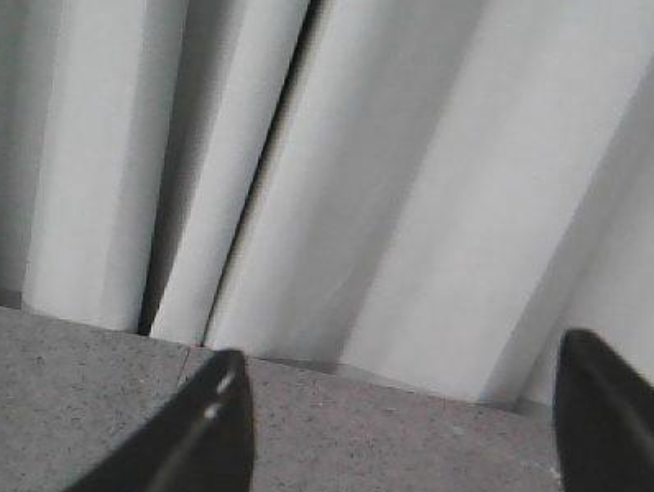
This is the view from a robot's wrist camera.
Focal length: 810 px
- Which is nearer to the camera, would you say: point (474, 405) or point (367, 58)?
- point (367, 58)
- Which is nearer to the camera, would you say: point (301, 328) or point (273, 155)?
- point (273, 155)
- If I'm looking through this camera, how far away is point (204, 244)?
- 621mm
